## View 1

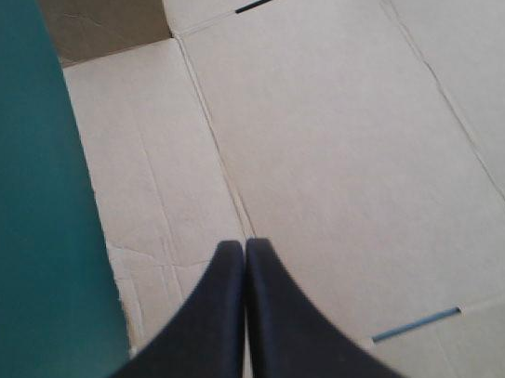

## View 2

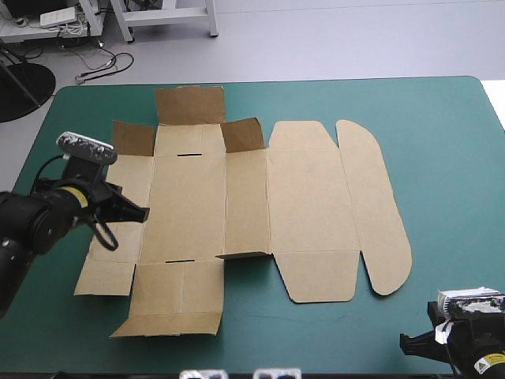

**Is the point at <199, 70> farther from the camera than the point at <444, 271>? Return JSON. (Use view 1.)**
{"value": true}

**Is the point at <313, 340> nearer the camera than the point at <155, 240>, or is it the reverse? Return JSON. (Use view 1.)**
{"value": "point at <313, 340>"}

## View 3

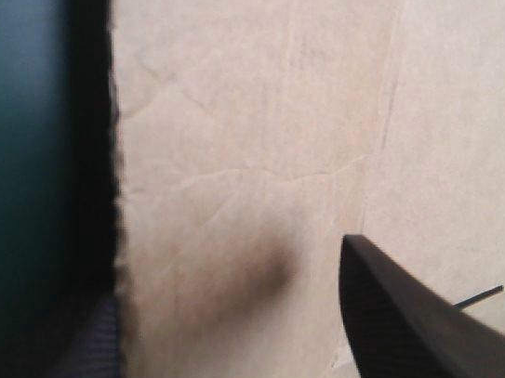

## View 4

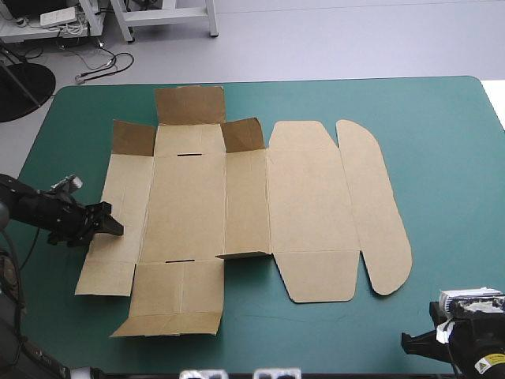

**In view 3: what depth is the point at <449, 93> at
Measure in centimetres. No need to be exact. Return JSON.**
{"value_cm": 17}

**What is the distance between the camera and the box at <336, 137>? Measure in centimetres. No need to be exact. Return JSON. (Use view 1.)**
{"value_cm": 35}

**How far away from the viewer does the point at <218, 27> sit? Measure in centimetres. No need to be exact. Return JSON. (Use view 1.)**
{"value_cm": 39}

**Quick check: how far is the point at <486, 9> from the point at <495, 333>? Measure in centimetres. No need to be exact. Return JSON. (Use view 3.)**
{"value_cm": 13}

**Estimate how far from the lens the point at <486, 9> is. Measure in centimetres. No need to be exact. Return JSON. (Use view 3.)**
{"value_cm": 16}

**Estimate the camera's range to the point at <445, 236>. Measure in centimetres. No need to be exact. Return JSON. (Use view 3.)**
{"value_cm": 21}

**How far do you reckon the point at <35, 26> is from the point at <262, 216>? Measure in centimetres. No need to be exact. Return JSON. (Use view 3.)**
{"value_cm": 7}

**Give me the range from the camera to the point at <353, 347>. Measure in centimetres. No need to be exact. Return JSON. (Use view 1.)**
{"value_cm": 7}

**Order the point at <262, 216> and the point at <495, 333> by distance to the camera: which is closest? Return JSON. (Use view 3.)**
{"value": "point at <495, 333>"}

